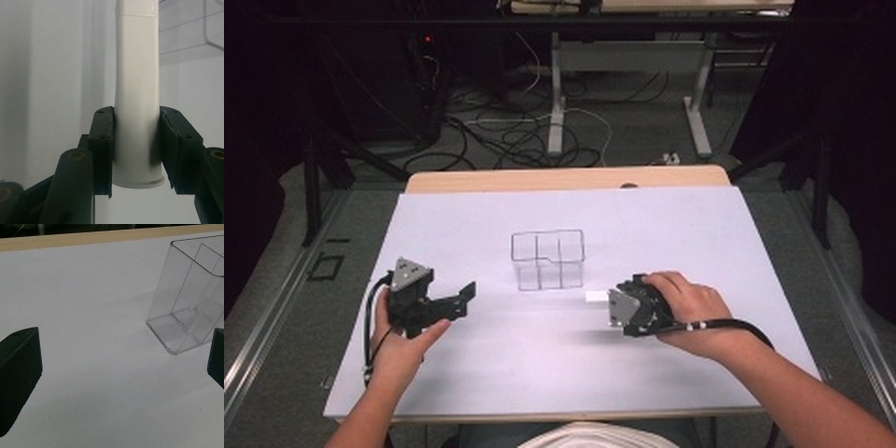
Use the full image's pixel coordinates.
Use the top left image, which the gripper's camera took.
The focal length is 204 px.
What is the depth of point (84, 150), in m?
0.07
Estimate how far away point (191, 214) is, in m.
0.28
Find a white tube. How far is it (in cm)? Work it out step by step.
Location: (136, 70)
Edges: (116, 94), (159, 94)
Apparent span = 159 - 116 = 43 px
Actual span: about 1.9 cm
Distance from the camera = focal length * actual span / apparent span = 204 * 1.9 / 43 = 9.0 cm
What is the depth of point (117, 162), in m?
0.09
